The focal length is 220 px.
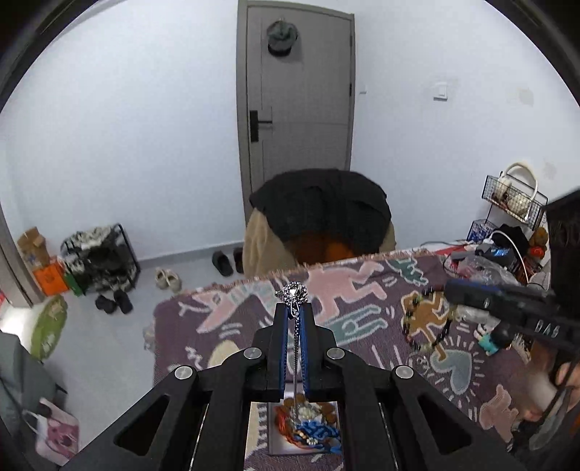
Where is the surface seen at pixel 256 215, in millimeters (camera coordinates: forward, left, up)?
(698, 111, 115)

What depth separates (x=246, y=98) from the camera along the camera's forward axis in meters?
1.22

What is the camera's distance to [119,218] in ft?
4.47

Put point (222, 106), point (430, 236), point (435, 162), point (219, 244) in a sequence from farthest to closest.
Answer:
point (219, 244) → point (222, 106) → point (430, 236) → point (435, 162)

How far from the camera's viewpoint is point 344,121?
1.52 meters

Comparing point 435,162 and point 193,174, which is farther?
point 193,174

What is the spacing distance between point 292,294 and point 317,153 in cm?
170.5

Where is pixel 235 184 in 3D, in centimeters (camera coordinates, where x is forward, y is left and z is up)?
(158.3, 41.9, 50.2)

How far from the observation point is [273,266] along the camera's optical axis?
0.68 meters

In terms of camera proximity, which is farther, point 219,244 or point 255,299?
point 219,244

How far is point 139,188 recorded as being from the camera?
1.32 m

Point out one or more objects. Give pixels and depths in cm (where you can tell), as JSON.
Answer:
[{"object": "bracelet", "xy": [430, 326]}, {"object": "silver chain necklace", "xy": [294, 291]}, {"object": "patterned purple cloth", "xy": [363, 301], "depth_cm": 48.4}, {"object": "black garment", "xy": [319, 210], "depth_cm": 69.4}]

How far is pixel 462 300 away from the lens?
0.14m

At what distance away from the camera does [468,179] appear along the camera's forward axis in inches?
29.78

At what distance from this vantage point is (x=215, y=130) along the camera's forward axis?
4.276 feet

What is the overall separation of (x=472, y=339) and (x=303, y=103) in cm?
165.5

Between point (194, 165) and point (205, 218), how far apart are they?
0.44 m

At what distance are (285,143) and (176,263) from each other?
133.7cm
